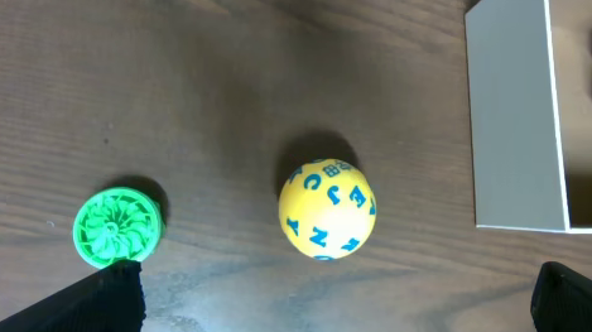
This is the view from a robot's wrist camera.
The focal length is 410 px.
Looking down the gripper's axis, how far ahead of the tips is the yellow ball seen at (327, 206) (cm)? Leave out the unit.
13.6

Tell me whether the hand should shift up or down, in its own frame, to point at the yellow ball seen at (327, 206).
down

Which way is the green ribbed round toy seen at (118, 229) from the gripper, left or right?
left

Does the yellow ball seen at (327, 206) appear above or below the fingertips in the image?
above

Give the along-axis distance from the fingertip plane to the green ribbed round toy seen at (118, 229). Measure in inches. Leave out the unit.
5.3

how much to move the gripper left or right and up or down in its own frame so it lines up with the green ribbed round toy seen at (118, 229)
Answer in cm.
13.4 to the left; 9.1 down

